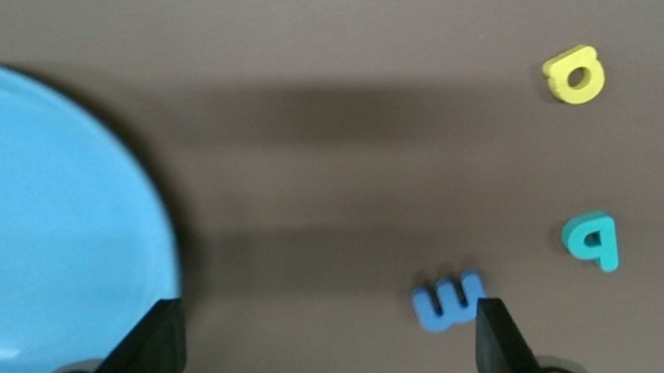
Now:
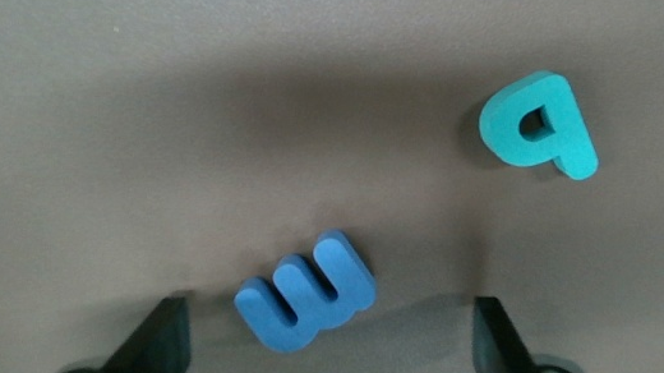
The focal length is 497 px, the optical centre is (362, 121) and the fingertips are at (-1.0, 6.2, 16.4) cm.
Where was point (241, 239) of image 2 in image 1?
[418, 264]
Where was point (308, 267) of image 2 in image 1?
[456, 287]
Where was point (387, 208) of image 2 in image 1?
[503, 264]
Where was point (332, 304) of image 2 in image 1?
[464, 309]
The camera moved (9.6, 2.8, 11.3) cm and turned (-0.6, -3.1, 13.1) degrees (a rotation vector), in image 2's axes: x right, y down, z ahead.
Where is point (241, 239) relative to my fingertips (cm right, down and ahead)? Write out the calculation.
Match in image 1: (418, 264)
Lens distortion: small
Corrected for the turn = (418, 264) rotated by (0.6, 3.1, -13.1) degrees = (476, 240)
Disparity in x = 476 - 241 = 235 px
Pixels from centre = 476 - 362 = 114 px
Depth = (focal length * move right - pixels from centre * move ahead) / disparity = (497 * 9.6 - 114 * 11.3) / 235 = (4771.2 - 1288.2) / 235 = 3483 / 235 = 14.8 cm
Right of the camera = (x - centre x) * depth / focal length = (241 - 362) * 14.8 / 497 = -3.6 cm
Down from the camera = (y - centre y) * depth / focal length = (239 - 121) * 14.8 / 497 = 3.5 cm
From the fingertips = (right, down, depth) - fingertips = (-3.6, 3.5, 14.8) - (-1.0, 6.2, 16.4) = (-2.6, -2.7, -1.6) cm
Would closing now pinch that exact spot? no
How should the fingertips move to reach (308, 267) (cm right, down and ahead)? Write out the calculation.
Match in image 1: (456, 287)
Lens distortion: small
Corrected for the turn = (456, 287) rotated by (0.6, 3.1, -13.1) degrees = (519, 255)
Disparity in x = 519 - 308 = 211 px
Pixels from centre = 519 - 362 = 157 px
Depth = (focal length * move right - pixels from centre * move ahead) / disparity = (497 * 9.6 - 157 * 11.3) / 211 = (4771.2 - 1774.1) / 211 = 2997.1 / 211 = 14.2 cm
Right of the camera = (x - centre x) * depth / focal length = (308 - 362) * 14.2 / 497 = -1.5 cm
Down from the camera = (y - centre y) * depth / focal length = (267 - 121) * 14.2 / 497 = 4.2 cm
From the fingertips = (right, down, depth) - fingertips = (-1.5, 4.2, 14.2) - (-1.0, 6.2, 16.4) = (-0.5, -2.0, -2.2) cm
Would closing now pinch that exact spot? no
